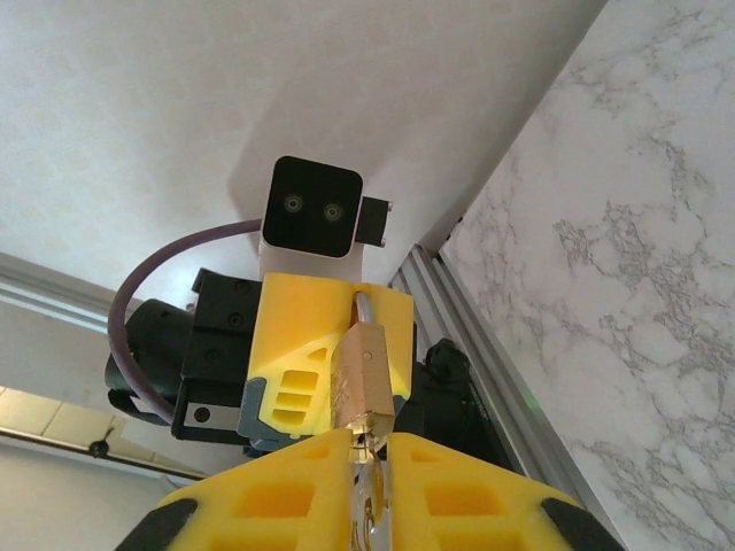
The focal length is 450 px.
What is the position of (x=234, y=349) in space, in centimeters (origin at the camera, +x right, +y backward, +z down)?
(-5.4, -18.5, 2.9)

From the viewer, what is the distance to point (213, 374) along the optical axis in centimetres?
17.9

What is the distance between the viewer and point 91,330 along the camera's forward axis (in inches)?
25.45

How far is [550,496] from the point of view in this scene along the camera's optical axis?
2.57 inches

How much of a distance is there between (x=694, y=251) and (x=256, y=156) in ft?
1.576

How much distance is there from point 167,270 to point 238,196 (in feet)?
0.512

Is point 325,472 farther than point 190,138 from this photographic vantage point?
No

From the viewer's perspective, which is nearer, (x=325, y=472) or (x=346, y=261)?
(x=325, y=472)

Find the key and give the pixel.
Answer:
[369,511]

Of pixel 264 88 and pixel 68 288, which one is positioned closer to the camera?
pixel 264 88

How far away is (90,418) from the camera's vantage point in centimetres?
280.4

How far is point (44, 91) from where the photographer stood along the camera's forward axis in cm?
51.0

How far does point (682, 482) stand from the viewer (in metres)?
0.241

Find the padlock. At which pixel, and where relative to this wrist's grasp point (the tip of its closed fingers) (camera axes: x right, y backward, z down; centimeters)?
[363,373], offset (-0.1, -0.6, -1.5)

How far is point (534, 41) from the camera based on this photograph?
0.553m

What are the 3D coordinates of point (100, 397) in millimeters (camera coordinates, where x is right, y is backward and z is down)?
(-1120, -1882, 498)

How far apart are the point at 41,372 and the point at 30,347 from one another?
0.432 ft

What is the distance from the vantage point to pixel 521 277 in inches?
16.82

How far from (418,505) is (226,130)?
0.570 metres
